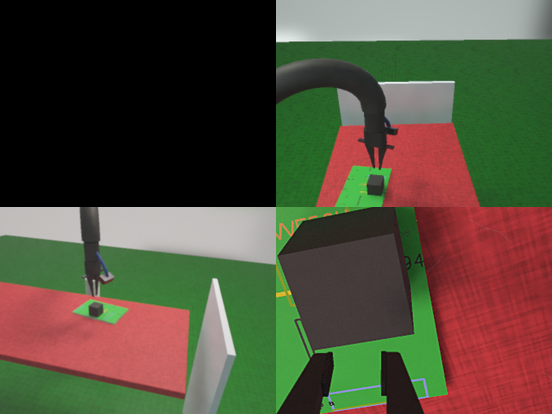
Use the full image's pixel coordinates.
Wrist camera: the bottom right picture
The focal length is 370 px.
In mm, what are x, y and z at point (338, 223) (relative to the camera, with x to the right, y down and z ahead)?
(-36, -42, 178)

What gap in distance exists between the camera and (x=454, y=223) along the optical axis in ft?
0.692

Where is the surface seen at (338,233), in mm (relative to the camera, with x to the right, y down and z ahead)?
(-33, -34, 164)

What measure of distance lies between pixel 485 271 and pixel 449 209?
4.4cm

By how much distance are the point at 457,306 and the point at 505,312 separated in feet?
0.102

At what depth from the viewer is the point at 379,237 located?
0.151 m

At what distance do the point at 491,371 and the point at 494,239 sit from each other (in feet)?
0.316

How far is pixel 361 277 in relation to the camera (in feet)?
0.523

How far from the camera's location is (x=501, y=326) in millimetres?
247

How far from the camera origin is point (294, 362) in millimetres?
243

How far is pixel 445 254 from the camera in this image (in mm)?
220

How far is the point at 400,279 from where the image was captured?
16.1cm

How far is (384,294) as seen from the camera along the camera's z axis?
0.164 meters

